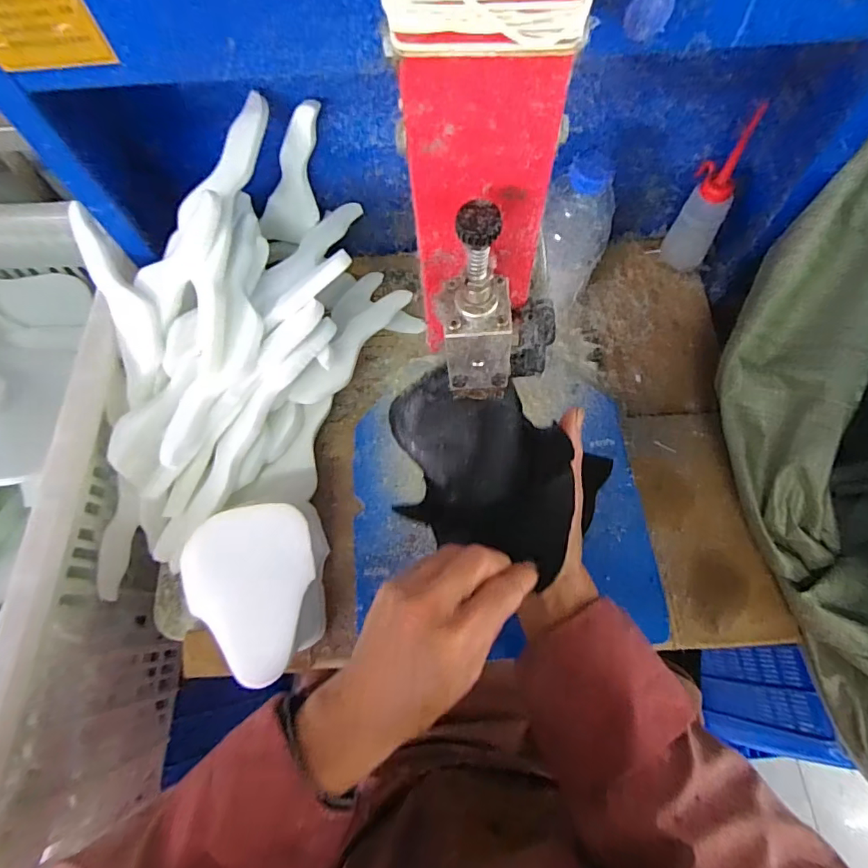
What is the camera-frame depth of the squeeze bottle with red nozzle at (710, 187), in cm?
56.5
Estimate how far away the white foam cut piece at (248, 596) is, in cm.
42.9
